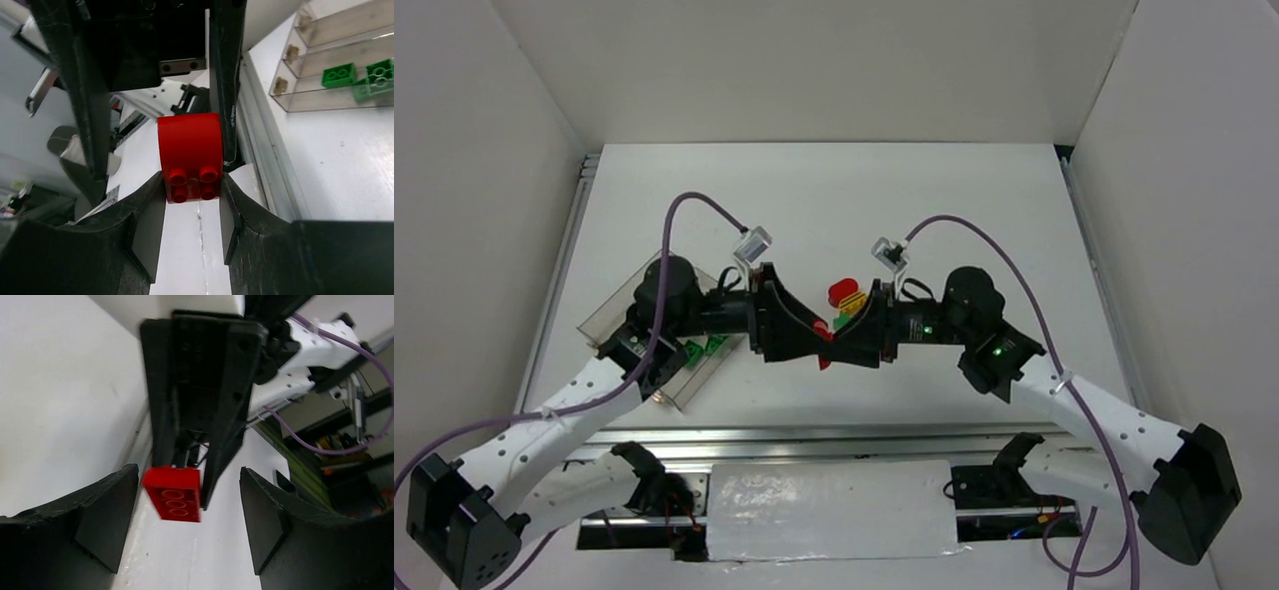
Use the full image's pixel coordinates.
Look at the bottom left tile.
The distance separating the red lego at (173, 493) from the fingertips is 15 millimetres.
